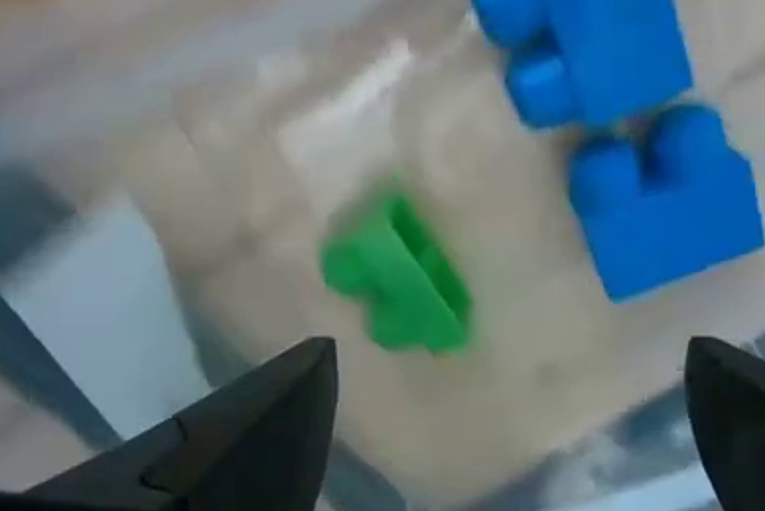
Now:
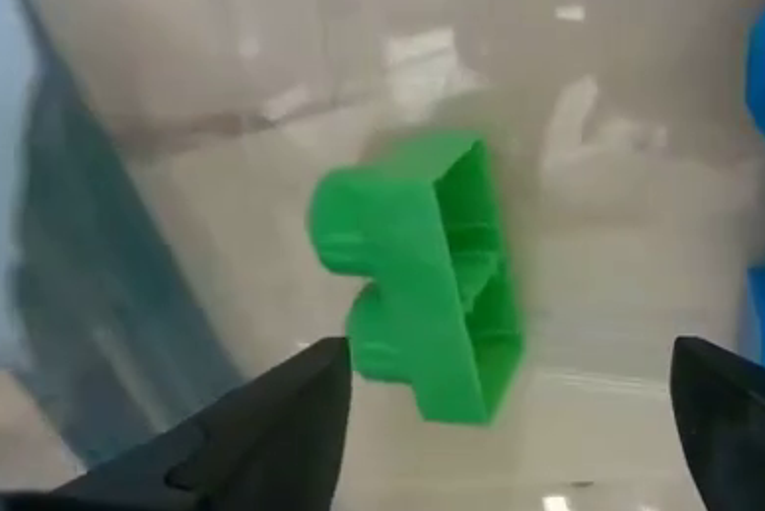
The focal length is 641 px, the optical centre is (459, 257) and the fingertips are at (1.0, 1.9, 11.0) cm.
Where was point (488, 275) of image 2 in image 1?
[437, 258]
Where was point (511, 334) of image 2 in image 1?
[462, 284]
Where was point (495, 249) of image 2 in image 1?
[431, 240]
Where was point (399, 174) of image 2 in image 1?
[367, 229]
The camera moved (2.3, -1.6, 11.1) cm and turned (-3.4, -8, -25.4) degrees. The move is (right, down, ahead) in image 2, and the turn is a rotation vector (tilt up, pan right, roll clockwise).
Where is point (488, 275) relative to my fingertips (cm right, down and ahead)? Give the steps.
Match in image 1: (437, 258)
Lens distortion: small
Without the rotation = (437, 258) rotated by (3.4, 8, 25.4) degrees = (534, 231)
Disparity in x = 534 − 488 = 46 px
Pixels from centre = 534 − 459 = 75 px
Depth = (focal length × move right − pixels from centre × move ahead) / disparity = (641 × 2.3 − 75 × 11.1) / 46 = (1474.3 − 832.5) / 46 = 641.8 / 46 = 14.0 cm
Right of the camera = (x − centre x) × depth / focal length = (488 − 459) × 14.0 / 641 = 0.6 cm
Down from the camera = (y − centre y) × depth / focal length = (275 − 257) × 14.0 / 641 = 0.4 cm
From the fingertips = (right, down, depth) − fingertips = (0.6, 0.4, 14.0) − (1.0, 1.9, 11.0) = (-0.4, -1.5, 3.0) cm
Between the fingers? no
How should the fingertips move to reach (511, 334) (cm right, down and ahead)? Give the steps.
Match in image 1: (462, 284)
Lens distortion: small
Without the rotation = (462, 284) rotated by (3.4, 8, 25.4) degrees = (546, 266)
Disparity in y = 266 − 334 = -68 px
Pixels from centre = 266 − 257 = 9 px
Depth = (focal length × move down − pixels from centre × move ahead) / disparity = (641 × (-1.6) − 9 × 11.1) / (-68) = (-1025.6 − 99.9) / (-68) = -1125.5 / (-68) = 16.6 cm
Right of the camera = (x − centre x) × depth / focal length = (511 − 459) × 16.6 / 641 = 1.3 cm
Down from the camera = (y − centre y) × depth / focal length = (334 − 257) × 16.6 / 641 = 2.0 cm
From the fingertips = (right, down, depth) − fingertips = (1.3, 2.0, 16.6) − (1.0, 1.9, 11.0) = (0.3, 0.1, 5.6) cm
Between the fingers? no
